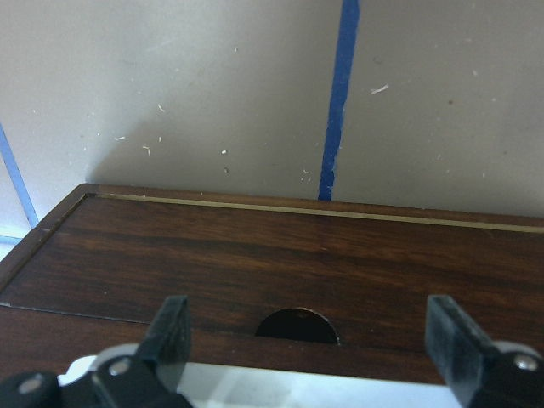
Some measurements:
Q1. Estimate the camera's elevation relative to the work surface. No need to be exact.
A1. approximately 23 cm

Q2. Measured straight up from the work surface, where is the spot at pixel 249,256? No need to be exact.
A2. approximately 6 cm

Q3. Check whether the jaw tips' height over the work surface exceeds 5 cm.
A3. yes

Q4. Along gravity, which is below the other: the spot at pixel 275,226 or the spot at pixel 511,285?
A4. the spot at pixel 275,226

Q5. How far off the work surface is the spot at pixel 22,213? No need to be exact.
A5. approximately 0 cm

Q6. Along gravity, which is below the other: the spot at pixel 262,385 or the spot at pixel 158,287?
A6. the spot at pixel 158,287

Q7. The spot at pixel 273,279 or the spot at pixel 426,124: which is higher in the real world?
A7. the spot at pixel 273,279

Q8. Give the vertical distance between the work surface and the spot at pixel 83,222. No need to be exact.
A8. approximately 4 cm

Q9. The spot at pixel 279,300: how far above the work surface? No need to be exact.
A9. approximately 9 cm

